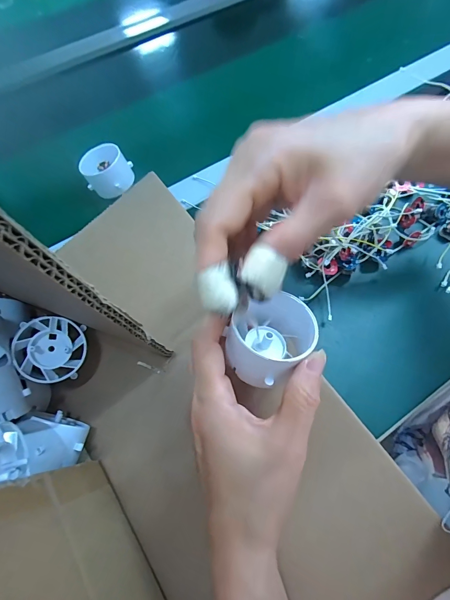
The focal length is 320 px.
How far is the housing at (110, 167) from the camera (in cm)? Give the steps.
Endpoints: (88, 150), (124, 193)
Actual size ≈ 6.3 cm
Apparent size = √((124 − 88)² + (193 − 150)²) = 56 px
Depth = focal length × actual size / apparent size = 320 × 6.3 / 56 = 36.0 cm
